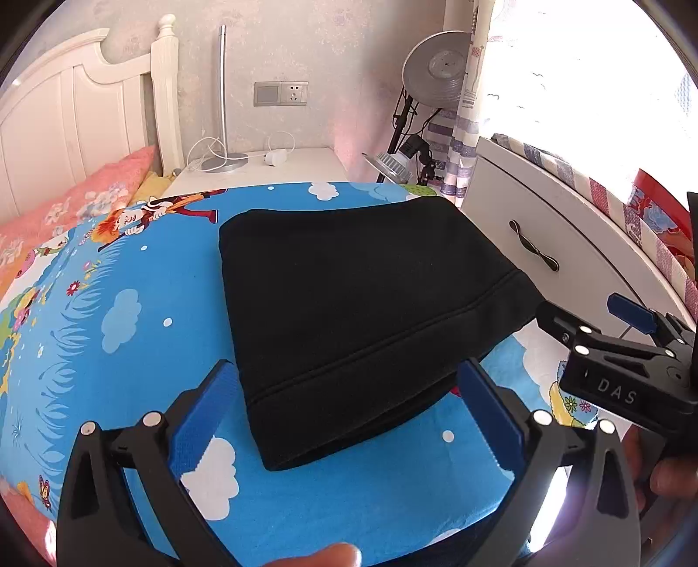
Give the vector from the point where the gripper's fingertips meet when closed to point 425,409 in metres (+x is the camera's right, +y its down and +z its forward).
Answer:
(0.067, 0.070, 0.079)

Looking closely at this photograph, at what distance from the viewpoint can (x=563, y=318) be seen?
144 millimetres

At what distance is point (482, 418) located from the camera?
82mm

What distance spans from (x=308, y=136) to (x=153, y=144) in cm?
53.1

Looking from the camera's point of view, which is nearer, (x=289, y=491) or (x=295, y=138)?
(x=289, y=491)

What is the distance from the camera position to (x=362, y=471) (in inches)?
6.76

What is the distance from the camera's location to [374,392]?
185mm

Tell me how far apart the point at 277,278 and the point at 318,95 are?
76.8 cm

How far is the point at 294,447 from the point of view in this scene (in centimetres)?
15.4

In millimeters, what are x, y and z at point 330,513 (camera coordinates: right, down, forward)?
(-13, 164, 146)

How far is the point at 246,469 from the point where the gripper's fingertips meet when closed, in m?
0.13

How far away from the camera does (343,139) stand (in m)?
0.86

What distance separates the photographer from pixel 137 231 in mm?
362

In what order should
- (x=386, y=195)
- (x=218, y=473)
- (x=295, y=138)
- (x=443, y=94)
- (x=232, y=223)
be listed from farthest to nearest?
(x=295, y=138), (x=443, y=94), (x=386, y=195), (x=232, y=223), (x=218, y=473)

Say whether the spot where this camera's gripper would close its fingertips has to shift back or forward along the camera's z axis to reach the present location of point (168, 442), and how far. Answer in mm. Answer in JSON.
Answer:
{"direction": "back", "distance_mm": 75}

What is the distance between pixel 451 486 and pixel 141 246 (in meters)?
0.50

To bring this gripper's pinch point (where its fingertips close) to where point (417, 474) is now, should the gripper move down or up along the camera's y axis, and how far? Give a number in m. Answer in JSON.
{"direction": "down", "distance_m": 0.112}

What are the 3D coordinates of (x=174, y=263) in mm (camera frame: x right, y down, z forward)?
(-234, -33, 311)

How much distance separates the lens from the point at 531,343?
0.28m

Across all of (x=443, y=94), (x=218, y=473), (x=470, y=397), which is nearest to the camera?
(x=470, y=397)

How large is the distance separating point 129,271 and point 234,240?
178 millimetres

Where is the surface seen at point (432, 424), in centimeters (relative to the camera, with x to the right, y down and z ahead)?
(7.2, 11.6, 20.3)

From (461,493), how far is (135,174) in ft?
2.94

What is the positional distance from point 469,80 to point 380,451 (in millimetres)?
741

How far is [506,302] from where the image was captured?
0.777 ft

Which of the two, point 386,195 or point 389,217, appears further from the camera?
point 386,195

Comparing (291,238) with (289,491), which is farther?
(291,238)
